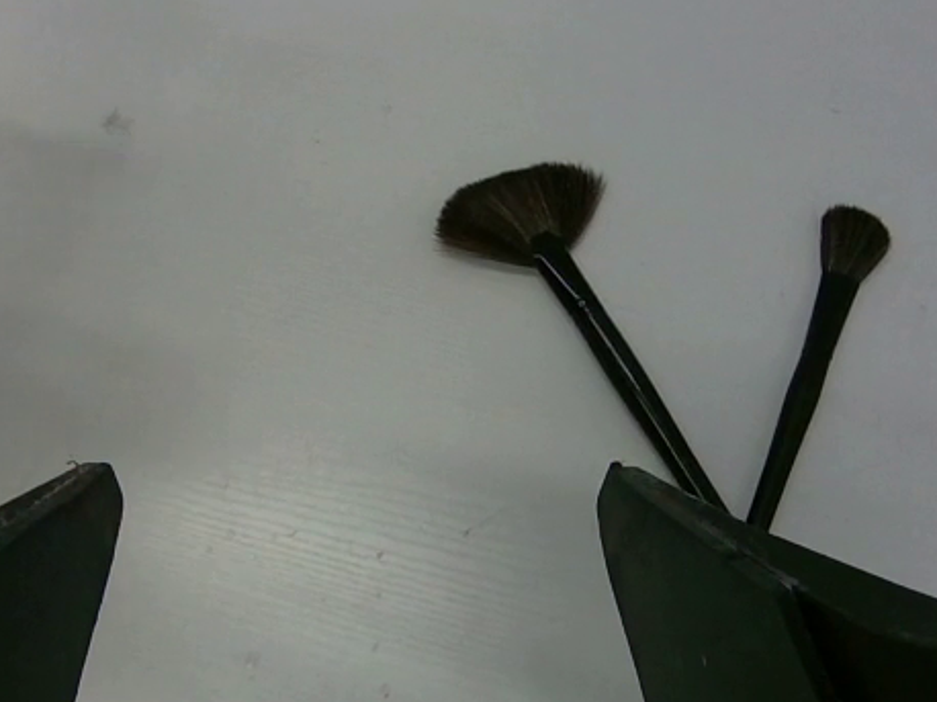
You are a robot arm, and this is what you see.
If the black fan brush @ (565, 269) is pushed straight away from the small black brush @ (821, 340), which way does the black fan brush @ (565, 269) slide in the image, right or left? left
Suppose a caption reads 'the small black brush @ (821, 340) appears on the right side of the black fan brush @ (565, 269)'. Is the caption correct? yes
